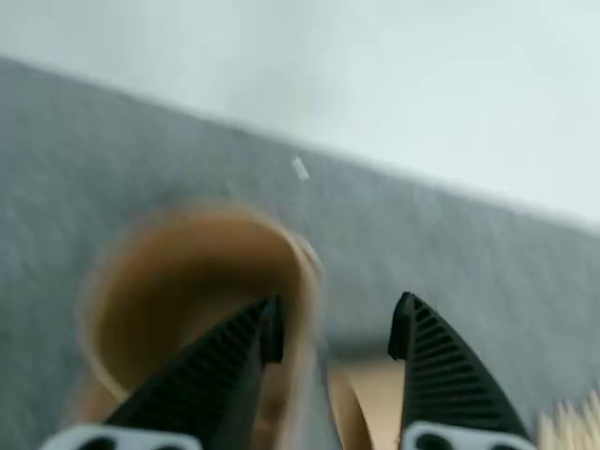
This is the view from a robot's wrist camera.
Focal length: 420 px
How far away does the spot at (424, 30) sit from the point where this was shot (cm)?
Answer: 29.2 cm
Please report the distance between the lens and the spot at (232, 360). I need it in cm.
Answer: 9.7 cm
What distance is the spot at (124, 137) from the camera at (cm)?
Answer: 41.7 cm
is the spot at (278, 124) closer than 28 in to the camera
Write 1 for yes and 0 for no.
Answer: 1
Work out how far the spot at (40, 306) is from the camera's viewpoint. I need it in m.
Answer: 0.315 m
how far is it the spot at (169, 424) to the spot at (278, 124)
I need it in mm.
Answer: 363 mm
